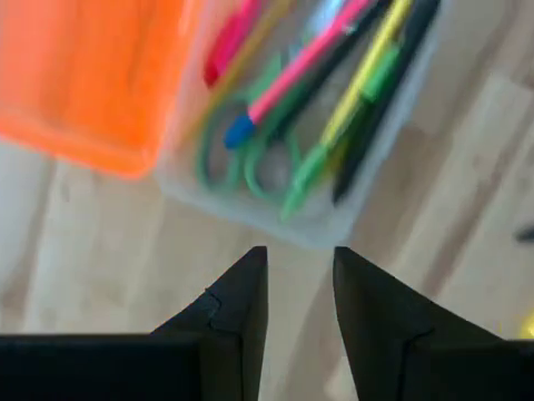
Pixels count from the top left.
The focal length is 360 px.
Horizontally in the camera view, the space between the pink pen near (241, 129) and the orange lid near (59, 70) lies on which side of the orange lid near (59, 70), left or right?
right
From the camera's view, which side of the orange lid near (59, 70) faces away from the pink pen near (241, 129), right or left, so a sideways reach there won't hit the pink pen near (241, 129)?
left
